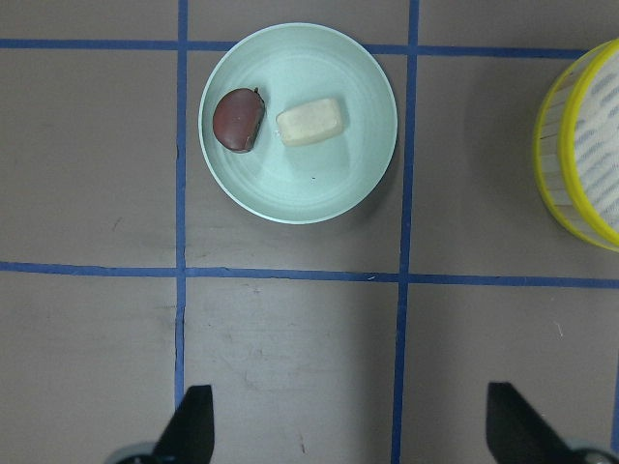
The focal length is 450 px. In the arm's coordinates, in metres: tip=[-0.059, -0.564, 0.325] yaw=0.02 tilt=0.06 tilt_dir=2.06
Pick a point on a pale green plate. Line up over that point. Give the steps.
Pale green plate: pixel (297, 63)
Going straight down, the gripper lands at: (332, 270)
Offset right in the image ≈ -0.035 m
Offset up in the image ≈ 0.219 m
Image right, in the arm's axes = (cos(yaw), sin(yaw)) = (cos(0.02), sin(0.02)) = (1.000, 0.020)
Image up, in the arm's axes = (-sin(yaw), cos(yaw)) = (-0.020, 1.000)
Move = offset right × image right + offset up × image up = -0.035 × (1.000, 0.020) + 0.219 × (-0.020, 1.000) = (-0.039, 0.218) m
New position = tip + move = (-0.059, -0.564) + (-0.039, 0.218) = (-0.098, -0.346) m
Length of the move = √((-0.039)² + 0.218²) = 0.221 m
Lined up before moving (within 0.02 m)? 0.221 ≥ 0.02, so no
